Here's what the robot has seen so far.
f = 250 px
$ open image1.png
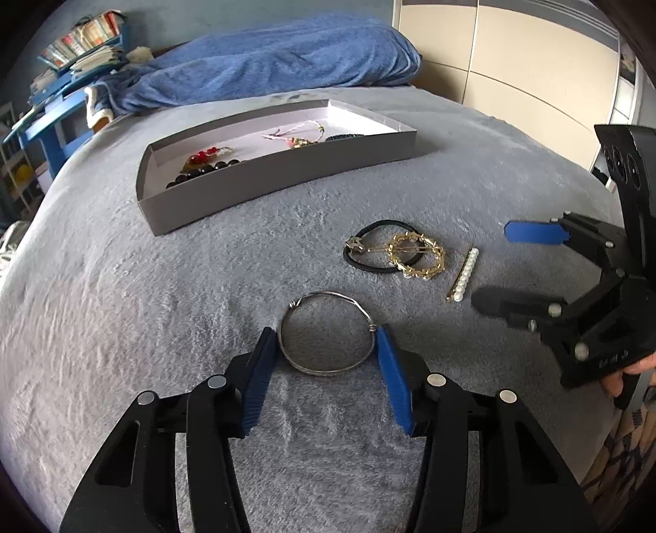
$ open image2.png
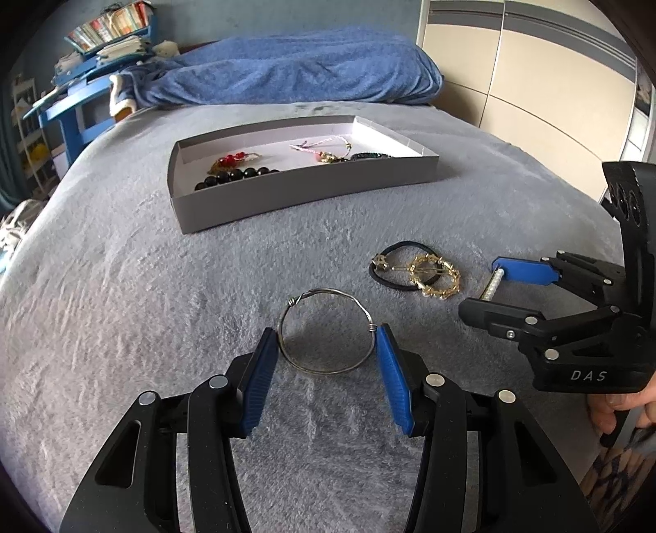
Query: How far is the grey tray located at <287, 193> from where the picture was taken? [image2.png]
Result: Seen from the camera, the grey tray located at <287, 193> lies at a depth of 0.21 m.
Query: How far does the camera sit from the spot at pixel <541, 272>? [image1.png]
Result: The spot at pixel <541, 272> appears at a camera distance of 0.15 m.
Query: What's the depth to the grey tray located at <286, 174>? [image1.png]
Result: The estimated depth of the grey tray located at <286, 174> from the camera is 0.20 m.
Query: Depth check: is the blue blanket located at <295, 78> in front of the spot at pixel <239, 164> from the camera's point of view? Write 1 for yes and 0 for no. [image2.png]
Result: 0
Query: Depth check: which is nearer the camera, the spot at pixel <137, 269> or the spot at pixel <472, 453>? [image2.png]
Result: Between the spot at pixel <137, 269> and the spot at pixel <472, 453>, the one closer to the camera is the spot at pixel <472, 453>.
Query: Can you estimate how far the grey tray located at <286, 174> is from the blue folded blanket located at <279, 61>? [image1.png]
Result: Taking depth into account, the blue folded blanket located at <279, 61> and the grey tray located at <286, 174> are 0.87 m apart.
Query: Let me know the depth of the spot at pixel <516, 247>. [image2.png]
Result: The distance from the camera to the spot at pixel <516, 247> is 0.21 m.
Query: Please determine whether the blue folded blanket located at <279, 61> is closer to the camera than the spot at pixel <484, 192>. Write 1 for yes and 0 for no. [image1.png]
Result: 0
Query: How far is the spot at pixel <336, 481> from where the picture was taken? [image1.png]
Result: The range from the camera to the spot at pixel <336, 481> is 0.07 m.
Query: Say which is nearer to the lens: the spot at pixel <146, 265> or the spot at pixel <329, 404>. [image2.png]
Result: Looking at the spot at pixel <146, 265> and the spot at pixel <329, 404>, the camera sits closer to the spot at pixel <329, 404>.
